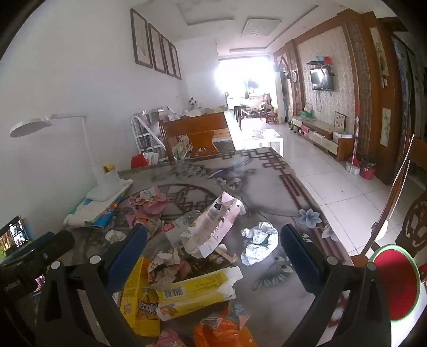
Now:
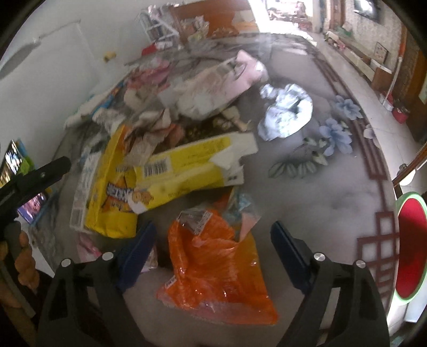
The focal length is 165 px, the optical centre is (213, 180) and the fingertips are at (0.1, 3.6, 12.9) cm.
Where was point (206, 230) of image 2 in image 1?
[220, 327]
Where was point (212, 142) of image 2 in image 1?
[212, 275]
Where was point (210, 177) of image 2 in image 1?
[215, 299]
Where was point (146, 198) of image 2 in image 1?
[172, 312]
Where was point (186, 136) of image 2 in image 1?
[191, 268]
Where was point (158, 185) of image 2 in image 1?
[180, 304]
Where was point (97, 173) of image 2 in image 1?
[125, 290]
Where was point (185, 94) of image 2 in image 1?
[190, 240]
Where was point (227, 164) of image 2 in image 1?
[226, 291]
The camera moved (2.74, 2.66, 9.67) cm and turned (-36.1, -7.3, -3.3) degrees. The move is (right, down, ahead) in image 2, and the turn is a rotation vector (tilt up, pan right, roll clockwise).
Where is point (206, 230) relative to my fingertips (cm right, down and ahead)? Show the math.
Match in image 1: (220, 327)
Lens distortion: too large to triangulate
Depth ≈ 10.8 cm
Right of the camera ≈ -0.5 cm
Down from the camera ≈ 3.5 cm
From the fingertips = (right, down, depth) − fingertips = (-0.5, 3.5, 10.8) − (0.1, 3.6, 12.9) = (-0.6, -0.1, -2.1) cm
Between the fingers? yes
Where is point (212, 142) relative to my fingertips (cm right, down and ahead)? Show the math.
Match in image 1: (212, 275)
Lens distortion: too large to triangulate
Depth ≈ 15.9 cm
Right of the camera = (x − centre x) × depth / focal length = (212 − 213) × 15.9 / 165 = -0.1 cm
Down from the camera = (y − centre y) × depth / focal length = (142 − 180) × 15.9 / 165 = -3.7 cm
From the fingertips = (right, down, depth) − fingertips = (-0.1, -3.7, 15.9) − (0.1, 3.6, 12.9) = (-0.2, -7.3, 3.0) cm
Between the fingers? no
